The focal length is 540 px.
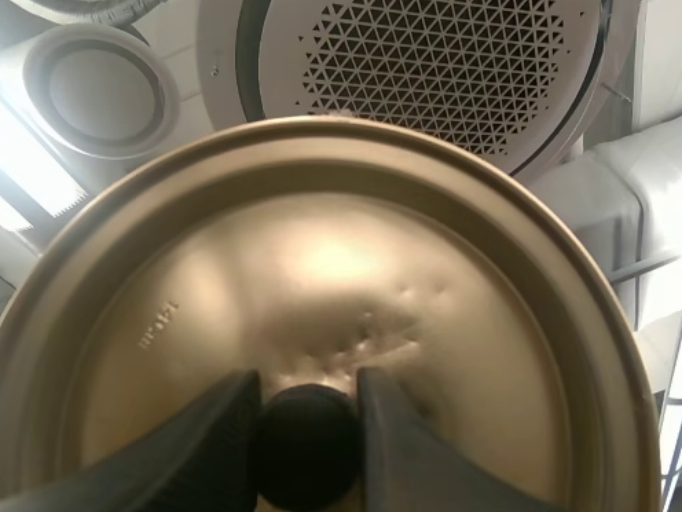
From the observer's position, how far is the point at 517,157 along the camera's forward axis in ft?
4.164

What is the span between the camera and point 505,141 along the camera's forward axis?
1.231 metres

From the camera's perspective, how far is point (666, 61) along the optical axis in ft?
4.050

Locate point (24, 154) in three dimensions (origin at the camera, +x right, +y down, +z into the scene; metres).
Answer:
(-0.665, -0.213, 1.147)

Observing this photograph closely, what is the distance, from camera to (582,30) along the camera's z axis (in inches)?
43.11

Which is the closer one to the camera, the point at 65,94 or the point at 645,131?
the point at 65,94

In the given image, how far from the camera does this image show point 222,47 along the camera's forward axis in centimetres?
103.9

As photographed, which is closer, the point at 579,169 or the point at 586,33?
the point at 586,33

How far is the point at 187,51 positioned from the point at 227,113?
0.194 m

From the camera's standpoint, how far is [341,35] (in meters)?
1.029

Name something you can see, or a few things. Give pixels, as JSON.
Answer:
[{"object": "lid", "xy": [466, 285]}]

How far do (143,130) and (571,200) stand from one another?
1256mm

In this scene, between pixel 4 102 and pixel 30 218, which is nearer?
pixel 4 102

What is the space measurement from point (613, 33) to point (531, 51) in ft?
0.671

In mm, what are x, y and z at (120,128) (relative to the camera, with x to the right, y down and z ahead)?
(-475, -275, 1171)

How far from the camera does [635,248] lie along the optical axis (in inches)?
68.07

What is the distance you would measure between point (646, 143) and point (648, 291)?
21.19 inches

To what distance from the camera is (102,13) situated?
1.136 meters
